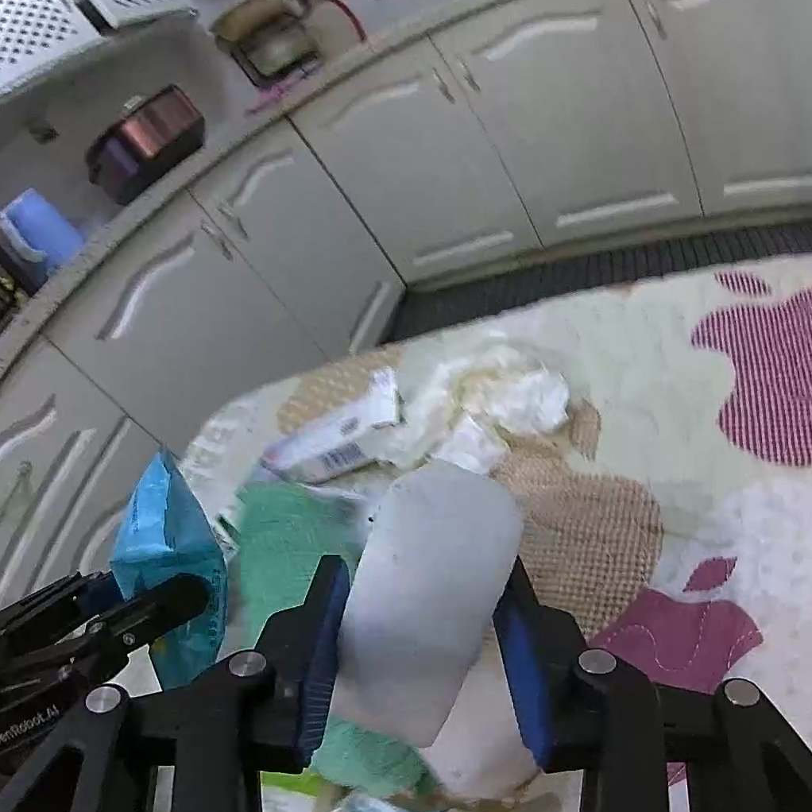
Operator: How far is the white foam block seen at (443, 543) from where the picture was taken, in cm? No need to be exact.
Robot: 10 centimetres.
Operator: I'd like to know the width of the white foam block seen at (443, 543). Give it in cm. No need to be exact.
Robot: 3 centimetres.
